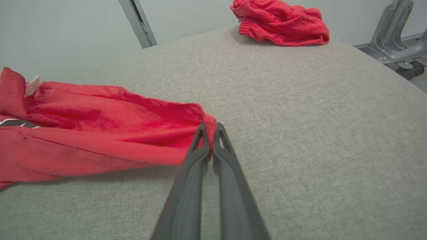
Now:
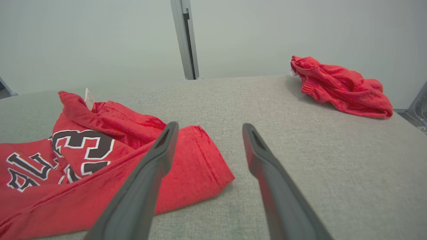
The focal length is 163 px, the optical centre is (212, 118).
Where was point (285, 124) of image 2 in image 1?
[222, 67]
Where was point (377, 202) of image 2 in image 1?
[299, 116]
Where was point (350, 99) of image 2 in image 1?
[285, 30]
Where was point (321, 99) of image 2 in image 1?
[259, 37]
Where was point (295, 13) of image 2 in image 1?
out of view
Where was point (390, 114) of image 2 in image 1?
[327, 39]
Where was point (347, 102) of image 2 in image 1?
[283, 35]
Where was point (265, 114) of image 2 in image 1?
[204, 63]
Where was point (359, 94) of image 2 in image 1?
[291, 22]
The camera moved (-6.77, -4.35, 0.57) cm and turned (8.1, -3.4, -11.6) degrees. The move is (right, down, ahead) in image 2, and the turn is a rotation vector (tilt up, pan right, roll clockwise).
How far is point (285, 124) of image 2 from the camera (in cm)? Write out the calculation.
In image 1: (222, 67)
Lens distortion: small
Without the rotation = (222, 67) rotated by (-8.1, 3.4, 11.6) degrees = (239, 95)
Parallax in x = 239 - 285 = -46 px
Pixels from centre = 239 - 212 = 27 px
Depth = (focal length * move right - pixels from centre * move ahead) / parallax = (163 * (-6.77) - 27 * 0.57) / (-46) = (-1103.51 - 15.39) / (-46) = -1118.9 / (-46) = 24.3 cm
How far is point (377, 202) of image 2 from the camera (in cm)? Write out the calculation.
In image 1: (299, 116)
Lens distortion: too large to triangulate
Estimated depth: about 14.9 cm
